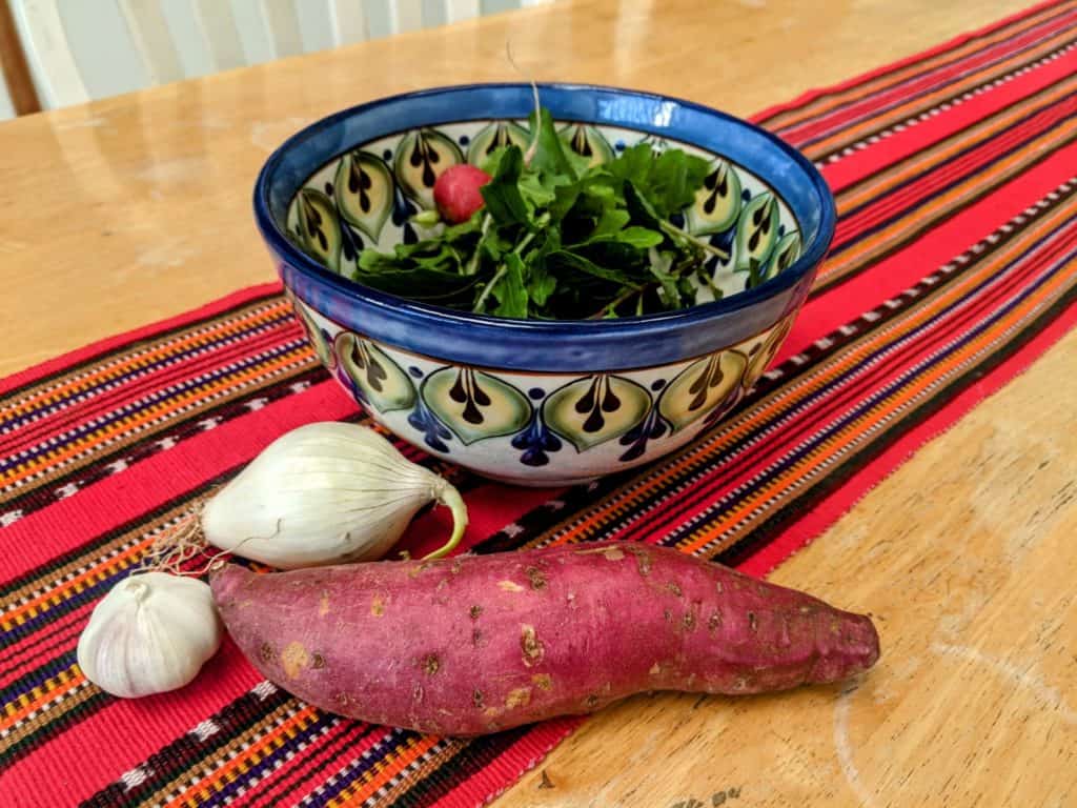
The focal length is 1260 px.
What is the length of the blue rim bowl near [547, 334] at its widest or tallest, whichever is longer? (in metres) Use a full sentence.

The real-world length of the blue rim bowl near [547, 334] comes to approximately 0.218 metres.

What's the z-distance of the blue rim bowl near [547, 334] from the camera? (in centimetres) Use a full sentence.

In this image, the depth of the blue rim bowl near [547, 334] is roughly 44.9 centimetres.

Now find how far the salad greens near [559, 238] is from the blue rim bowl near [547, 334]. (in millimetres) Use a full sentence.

The salad greens near [559, 238] lies at a distance from the blue rim bowl near [547, 334] of about 101 millimetres.

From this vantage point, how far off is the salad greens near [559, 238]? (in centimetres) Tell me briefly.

The salad greens near [559, 238] sits 53.9 centimetres from the camera.

